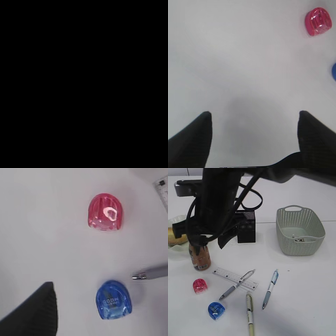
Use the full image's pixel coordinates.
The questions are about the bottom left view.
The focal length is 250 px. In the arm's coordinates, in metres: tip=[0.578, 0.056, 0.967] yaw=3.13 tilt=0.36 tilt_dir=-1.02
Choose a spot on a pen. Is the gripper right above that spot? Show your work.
Pen: pixel (166, 270)
Going straight down, the gripper lands at: (139, 238)
Offset right in the image: about 0.030 m
Offset up in the image: about -0.033 m
Image right, in the arm's axes = (cos(yaw), sin(yaw)) = (cos(3.13), sin(3.13)) = (-1.000, 0.012)
Image up, in the arm's axes = (-sin(yaw), cos(yaw)) = (-0.012, -1.000)
Move = offset right * image right + offset up * image up = 0.030 * (-1.000, 0.012) + (-0.033) * (-0.012, -1.000) = (-0.030, 0.033) m
Target = tip + move = (0.578, 0.056) + (-0.030, 0.033) = (0.548, 0.089) m
Distance to move = sqrt((-0.030)^2 + 0.033^2) = 0.045 m
Lined up (within 0.02 m)? 0.045 >= 0.02, so no
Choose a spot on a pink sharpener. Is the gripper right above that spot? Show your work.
Pink sharpener: pixel (105, 213)
Going straight down, the gripper lands at: (139, 238)
Offset right in the image: about -0.035 m
Offset up in the image: about 0.029 m
Image right, in the arm's axes = (cos(yaw), sin(yaw)) = (cos(3.13), sin(3.13)) = (-1.000, 0.012)
Image up, in the arm's axes = (-sin(yaw), cos(yaw)) = (-0.012, -1.000)
Move = offset right * image right + offset up * image up = -0.035 * (-1.000, 0.012) + 0.029 * (-0.012, -1.000) = (0.035, -0.029) m
Target = tip + move = (0.578, 0.056) + (0.035, -0.029) = (0.613, 0.027) m
Distance to move = sqrt(0.035^2 + (-0.029)^2) = 0.045 m
Lined up (within 0.02 m)? 0.045 >= 0.02, so no
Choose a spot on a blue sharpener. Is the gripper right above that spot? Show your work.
Blue sharpener: pixel (113, 300)
Going straight down, the gripper lands at: (139, 238)
Offset right in the image: about -0.026 m
Offset up in the image: about -0.066 m
Image right, in the arm's axes = (cos(yaw), sin(yaw)) = (cos(3.13), sin(3.13)) = (-1.000, 0.012)
Image up, in the arm's axes = (-sin(yaw), cos(yaw)) = (-0.012, -1.000)
Move = offset right * image right + offset up * image up = -0.026 * (-1.000, 0.012) + (-0.066) * (-0.012, -1.000) = (0.027, 0.066) m
Target = tip + move = (0.578, 0.056) + (0.027, 0.066) = (0.605, 0.122) m
Distance to move = sqrt(0.027^2 + 0.066^2) = 0.071 m
Lined up (within 0.02 m)? 0.071 >= 0.02, so no
